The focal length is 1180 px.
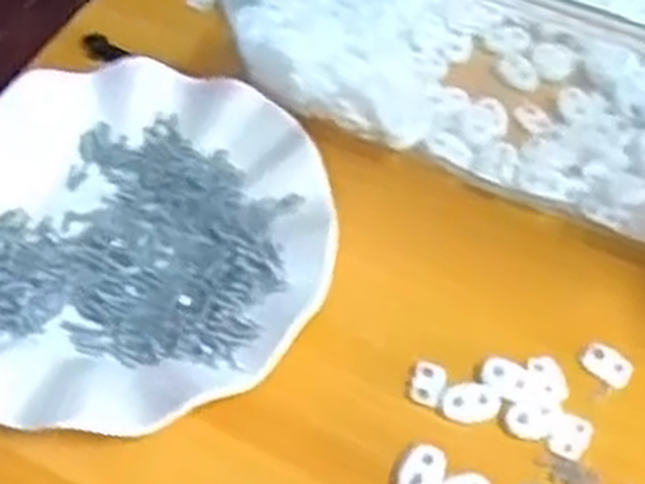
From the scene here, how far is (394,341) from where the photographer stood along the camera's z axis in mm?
482

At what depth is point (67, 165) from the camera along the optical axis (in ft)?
1.738

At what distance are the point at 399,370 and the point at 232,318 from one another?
0.071 metres

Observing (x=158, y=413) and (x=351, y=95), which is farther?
(x=351, y=95)

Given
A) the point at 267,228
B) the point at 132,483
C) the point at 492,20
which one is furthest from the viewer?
the point at 492,20

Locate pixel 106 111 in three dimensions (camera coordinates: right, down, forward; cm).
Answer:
(-9.9, -6.0, 54.1)

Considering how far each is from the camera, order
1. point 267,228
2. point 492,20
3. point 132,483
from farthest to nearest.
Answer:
point 492,20 > point 267,228 > point 132,483

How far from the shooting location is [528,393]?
1.532 ft

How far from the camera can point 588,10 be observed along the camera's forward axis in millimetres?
582

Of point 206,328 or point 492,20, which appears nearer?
point 206,328

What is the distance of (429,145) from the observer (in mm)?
532

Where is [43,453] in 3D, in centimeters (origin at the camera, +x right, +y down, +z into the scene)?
(-10.6, 8.0, 44.5)

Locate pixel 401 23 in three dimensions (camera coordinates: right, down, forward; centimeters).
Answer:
(3.8, -10.5, 57.1)

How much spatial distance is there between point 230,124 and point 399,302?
0.378 ft

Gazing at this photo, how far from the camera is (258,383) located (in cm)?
45.8

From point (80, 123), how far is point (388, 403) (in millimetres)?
194

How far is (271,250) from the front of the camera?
1.618 feet

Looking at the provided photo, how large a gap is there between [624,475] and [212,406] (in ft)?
0.525

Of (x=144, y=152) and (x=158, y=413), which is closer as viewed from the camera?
(x=158, y=413)

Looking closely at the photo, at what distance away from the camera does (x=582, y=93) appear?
1.830 feet

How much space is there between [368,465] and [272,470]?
37mm

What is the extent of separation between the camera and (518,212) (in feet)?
1.718

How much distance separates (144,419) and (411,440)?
4.06 inches
